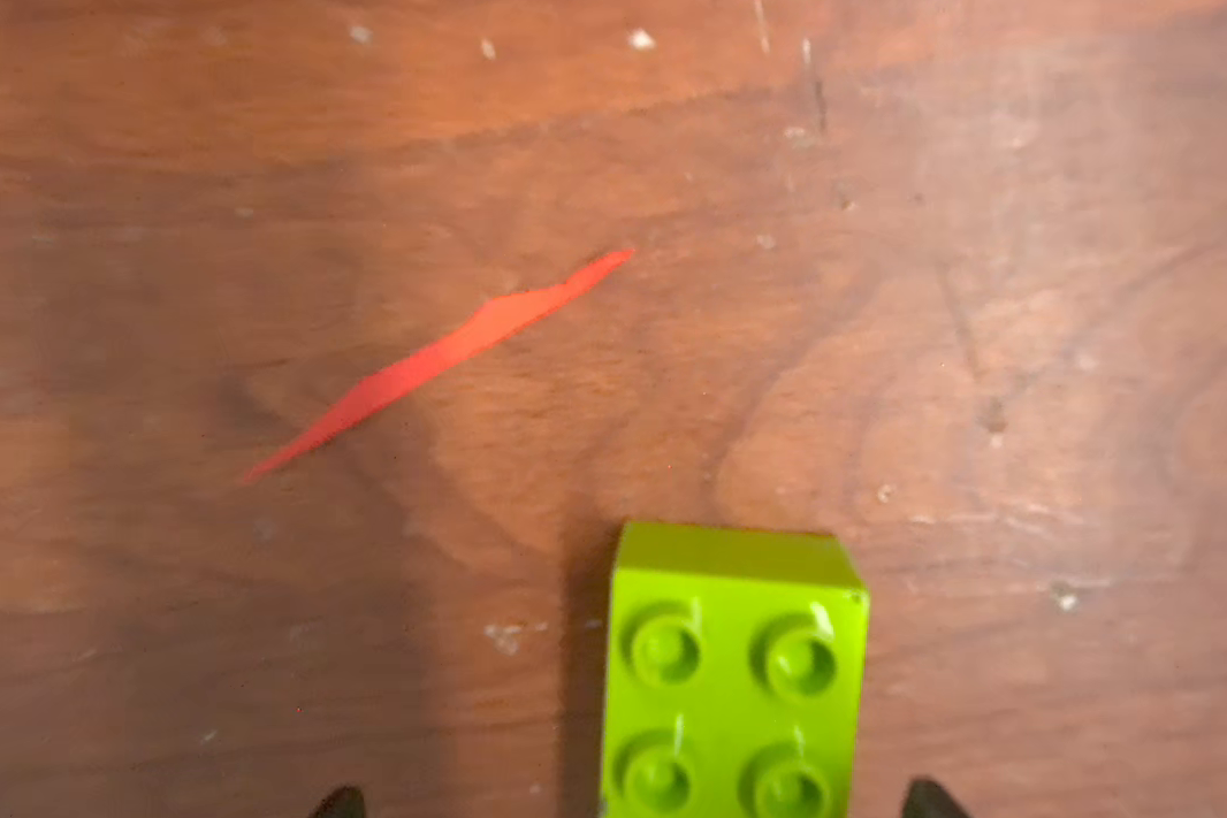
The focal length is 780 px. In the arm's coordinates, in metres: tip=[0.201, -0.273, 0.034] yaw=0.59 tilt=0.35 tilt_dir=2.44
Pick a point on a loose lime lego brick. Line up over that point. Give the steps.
Loose lime lego brick: pixel (732, 781)
Spot straight below the gripper: (644, 805)
Error right in the image ≈ 0.010 m
Error up in the image ≈ 0.003 m
Image right, in the arm's axes = (cos(yaw), sin(yaw)) = (cos(0.59), sin(0.59)) = (0.831, 0.556)
Image up, in the arm's axes = (-sin(yaw), cos(yaw)) = (-0.556, 0.831)
Move = error right × image right + error up × image up = 0.010 × (0.831, 0.556) + 0.003 × (-0.556, 0.831) = (0.007, 0.008) m
Target = tip + move = (0.201, -0.273) + (0.007, 0.008) = (0.208, -0.265) m
Length of the move = √(0.007² + 0.008²) = 0.011 m
Lined up before the move (within 0.02 m)? 0.011 < 0.02, so yes
